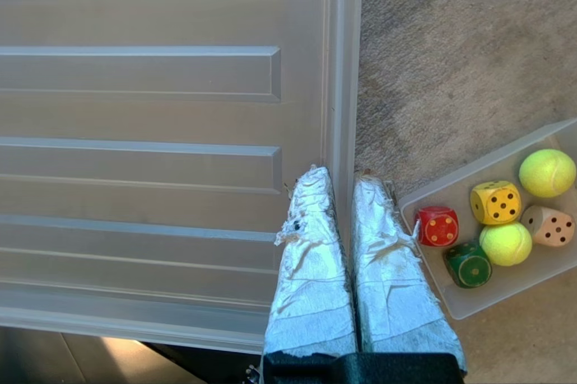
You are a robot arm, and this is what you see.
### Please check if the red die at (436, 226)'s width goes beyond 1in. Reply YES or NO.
YES

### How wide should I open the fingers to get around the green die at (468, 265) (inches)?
2.1in

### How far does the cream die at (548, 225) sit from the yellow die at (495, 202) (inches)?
3.1in

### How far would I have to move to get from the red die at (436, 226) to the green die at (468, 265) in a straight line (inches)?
2.8in

